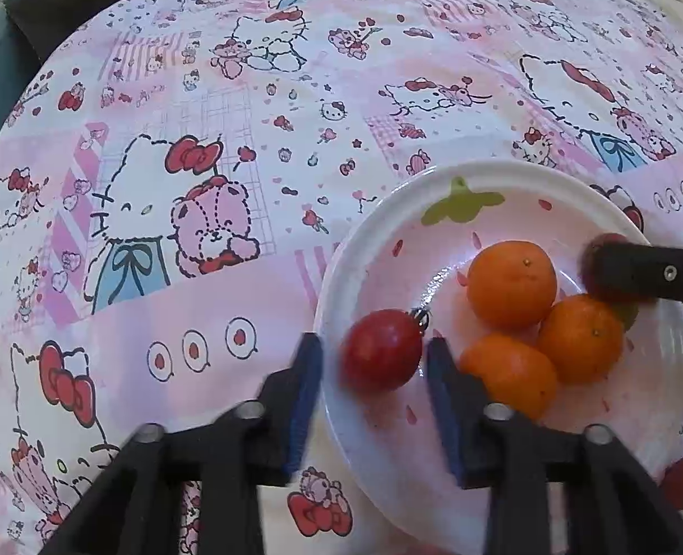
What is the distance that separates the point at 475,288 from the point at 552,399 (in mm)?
59

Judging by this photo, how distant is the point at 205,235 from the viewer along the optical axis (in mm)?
159

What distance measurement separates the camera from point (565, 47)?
0.231 m

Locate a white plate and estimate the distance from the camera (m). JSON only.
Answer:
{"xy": [365, 246], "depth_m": 0.155}

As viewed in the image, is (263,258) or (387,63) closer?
(263,258)

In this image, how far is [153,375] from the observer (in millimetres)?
139

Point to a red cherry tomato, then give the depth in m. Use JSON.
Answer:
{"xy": [383, 350], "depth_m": 0.105}

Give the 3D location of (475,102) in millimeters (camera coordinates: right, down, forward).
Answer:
(91, -121, 204)

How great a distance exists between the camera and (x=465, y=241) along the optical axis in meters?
0.172

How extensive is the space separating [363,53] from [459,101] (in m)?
0.097

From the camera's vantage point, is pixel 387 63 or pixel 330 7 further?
pixel 330 7

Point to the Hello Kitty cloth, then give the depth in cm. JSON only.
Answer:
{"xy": [202, 179], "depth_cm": 18.0}

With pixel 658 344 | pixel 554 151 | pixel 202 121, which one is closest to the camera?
pixel 658 344

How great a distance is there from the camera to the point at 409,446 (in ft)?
0.431

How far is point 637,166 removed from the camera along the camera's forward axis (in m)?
0.167

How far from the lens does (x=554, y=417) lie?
0.135m

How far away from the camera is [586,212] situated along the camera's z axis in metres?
0.160

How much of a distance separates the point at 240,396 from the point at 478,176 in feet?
0.526

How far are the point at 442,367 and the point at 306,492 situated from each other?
0.264ft

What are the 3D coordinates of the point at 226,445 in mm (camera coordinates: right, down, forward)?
(-26, 38, 68)
